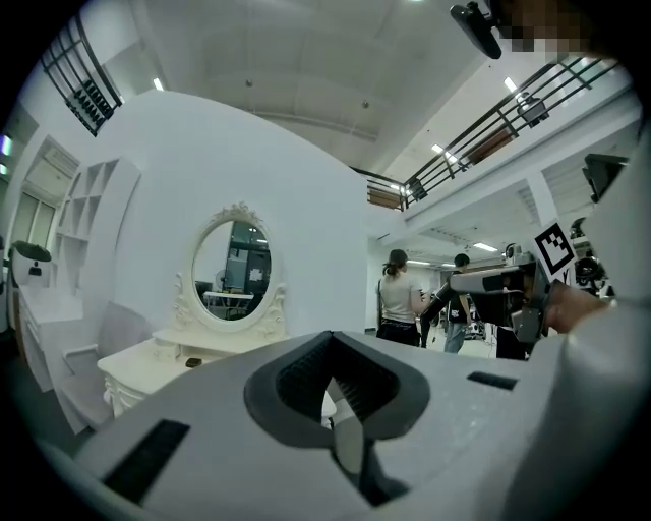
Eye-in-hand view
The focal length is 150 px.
From the lens, the spot at (238, 176) is about 2.9 feet away.
Between the spot at (378, 185) and the spot at (277, 365), the object deeper in the scene is the spot at (378, 185).
Seen from the camera, the spot at (402, 181) lies at a depth of 15.6 feet.
How much farther the spot at (426, 231) is than the spot at (237, 358) from the camera: 10.5 feet.
